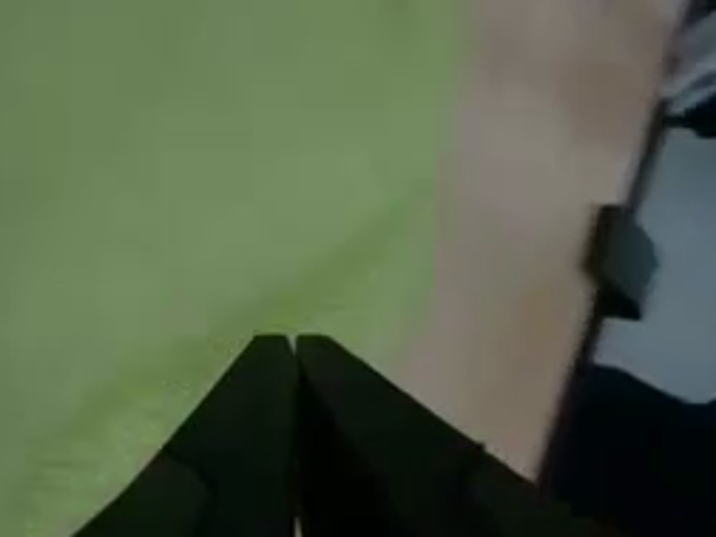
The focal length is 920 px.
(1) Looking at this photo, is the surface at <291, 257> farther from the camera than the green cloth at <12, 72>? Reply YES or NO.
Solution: YES
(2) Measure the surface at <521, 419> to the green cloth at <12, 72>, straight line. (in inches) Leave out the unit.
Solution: 9.3
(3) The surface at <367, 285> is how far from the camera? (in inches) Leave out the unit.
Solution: 9.6
